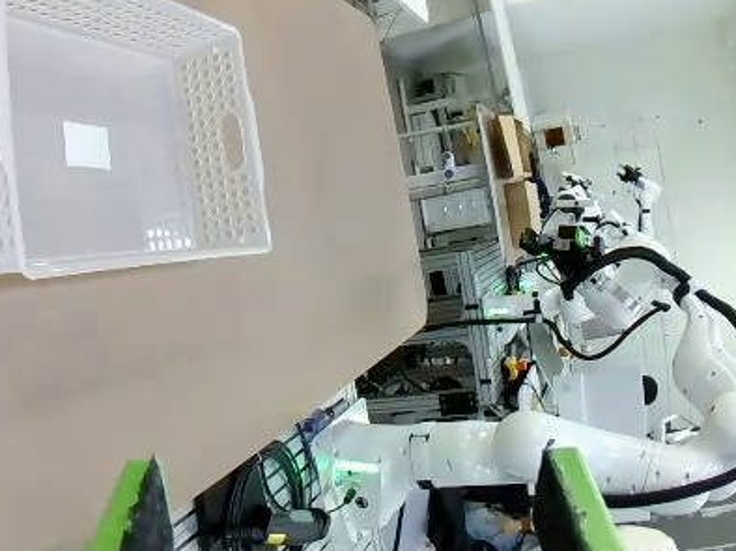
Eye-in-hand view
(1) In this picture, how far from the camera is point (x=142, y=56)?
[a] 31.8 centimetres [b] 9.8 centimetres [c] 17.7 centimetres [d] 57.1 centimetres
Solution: d
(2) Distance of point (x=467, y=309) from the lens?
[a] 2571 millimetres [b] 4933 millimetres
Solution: a
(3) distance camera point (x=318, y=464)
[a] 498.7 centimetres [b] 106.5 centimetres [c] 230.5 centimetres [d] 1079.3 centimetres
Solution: b
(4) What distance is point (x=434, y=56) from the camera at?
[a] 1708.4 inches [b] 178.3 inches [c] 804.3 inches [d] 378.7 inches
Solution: b
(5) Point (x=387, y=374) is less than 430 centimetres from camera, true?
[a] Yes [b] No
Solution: a
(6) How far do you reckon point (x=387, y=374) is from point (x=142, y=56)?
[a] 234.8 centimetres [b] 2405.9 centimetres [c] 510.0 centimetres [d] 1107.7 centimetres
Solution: a
